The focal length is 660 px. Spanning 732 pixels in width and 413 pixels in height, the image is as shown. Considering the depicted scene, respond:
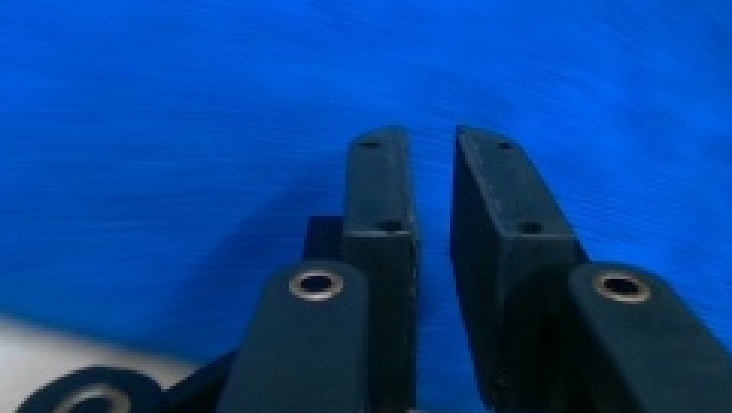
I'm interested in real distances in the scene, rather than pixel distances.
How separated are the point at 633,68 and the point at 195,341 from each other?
0.133 meters

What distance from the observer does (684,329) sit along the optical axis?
0.062m

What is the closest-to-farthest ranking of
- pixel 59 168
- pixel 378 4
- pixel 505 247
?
1. pixel 505 247
2. pixel 59 168
3. pixel 378 4

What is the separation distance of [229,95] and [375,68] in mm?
38

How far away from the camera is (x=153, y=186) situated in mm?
112

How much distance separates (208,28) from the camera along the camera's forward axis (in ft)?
0.435

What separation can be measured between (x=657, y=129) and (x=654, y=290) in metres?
0.118

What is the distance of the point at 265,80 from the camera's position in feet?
0.436

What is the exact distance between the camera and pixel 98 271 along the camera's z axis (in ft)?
0.355

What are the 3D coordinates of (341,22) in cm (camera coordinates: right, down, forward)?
(-0.6, -4.3, 15.1)

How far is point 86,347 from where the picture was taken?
0.353 ft

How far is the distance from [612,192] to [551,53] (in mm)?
39

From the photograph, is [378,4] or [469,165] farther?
[378,4]

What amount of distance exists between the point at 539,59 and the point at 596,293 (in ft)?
0.374

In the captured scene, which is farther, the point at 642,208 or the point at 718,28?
the point at 718,28

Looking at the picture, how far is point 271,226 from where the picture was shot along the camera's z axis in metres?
0.123

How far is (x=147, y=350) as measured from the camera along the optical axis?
112 millimetres

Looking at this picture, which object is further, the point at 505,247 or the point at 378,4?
the point at 378,4

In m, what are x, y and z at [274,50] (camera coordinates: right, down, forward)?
(-0.019, -0.033, 0.138)

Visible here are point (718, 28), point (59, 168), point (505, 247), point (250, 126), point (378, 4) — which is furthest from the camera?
point (718, 28)

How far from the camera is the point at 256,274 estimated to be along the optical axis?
120 millimetres

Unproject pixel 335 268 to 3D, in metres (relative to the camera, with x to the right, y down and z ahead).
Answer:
(-0.003, 0.006, 0.070)

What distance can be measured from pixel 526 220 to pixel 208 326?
63mm
